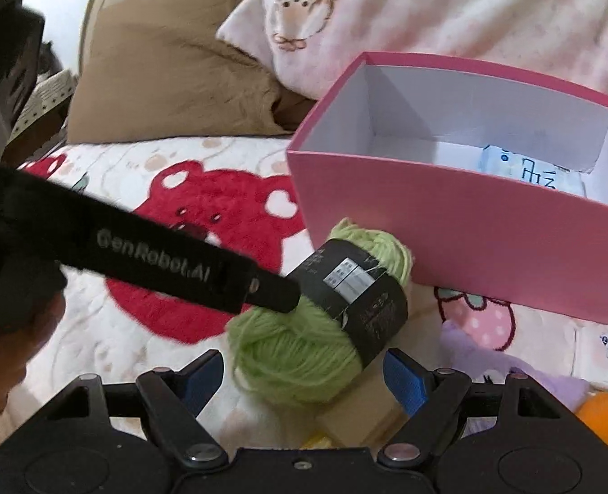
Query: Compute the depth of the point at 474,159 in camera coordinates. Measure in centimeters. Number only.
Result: 32.4
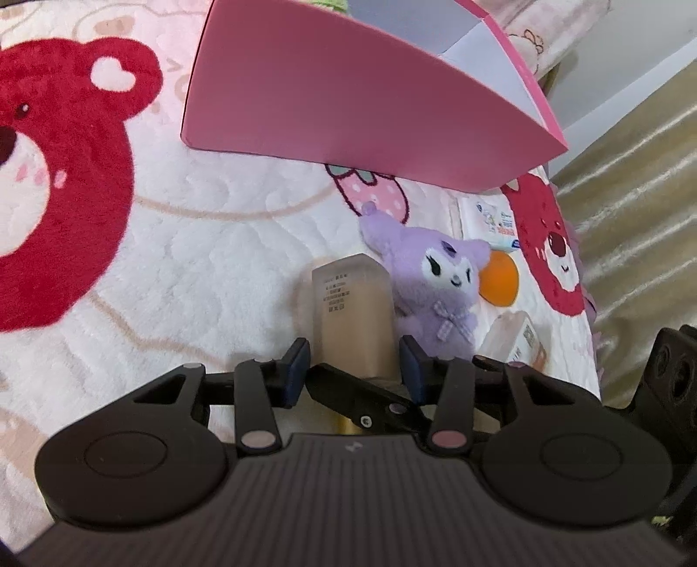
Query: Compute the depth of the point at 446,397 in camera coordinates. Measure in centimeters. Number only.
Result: 7.8
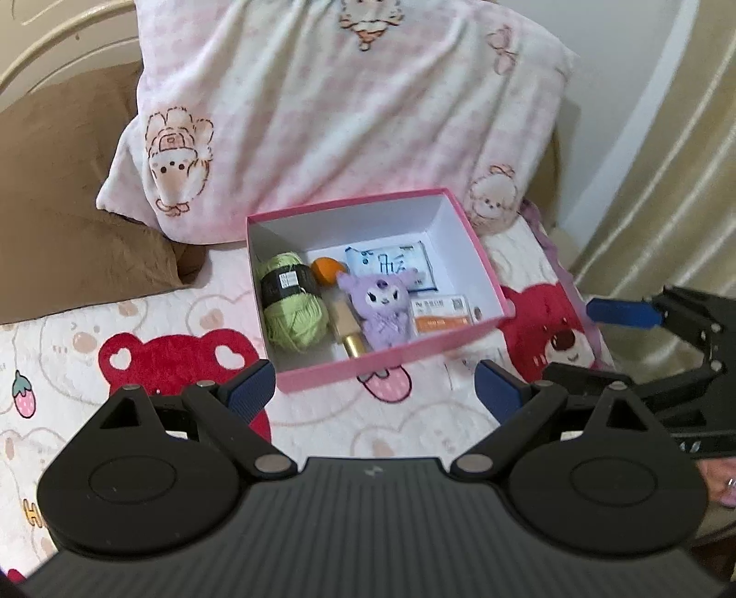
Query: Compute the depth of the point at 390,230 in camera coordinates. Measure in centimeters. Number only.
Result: 52.9
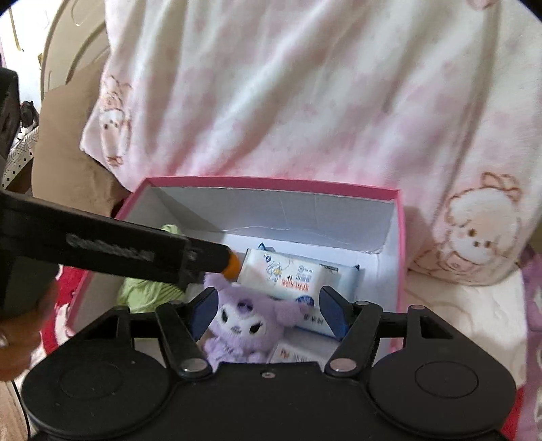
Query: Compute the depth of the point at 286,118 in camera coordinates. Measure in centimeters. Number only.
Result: 22.4
